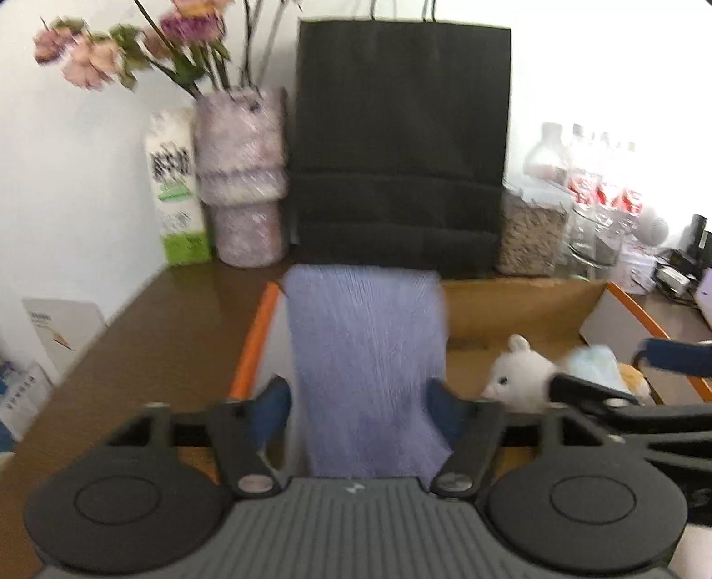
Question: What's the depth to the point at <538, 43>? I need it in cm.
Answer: 35.8

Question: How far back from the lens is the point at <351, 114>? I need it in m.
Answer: 0.359

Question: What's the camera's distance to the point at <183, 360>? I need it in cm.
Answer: 29.3

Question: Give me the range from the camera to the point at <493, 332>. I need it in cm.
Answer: 30.2

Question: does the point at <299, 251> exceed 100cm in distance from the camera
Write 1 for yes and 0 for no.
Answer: 0

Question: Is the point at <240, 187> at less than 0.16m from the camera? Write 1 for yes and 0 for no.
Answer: 0

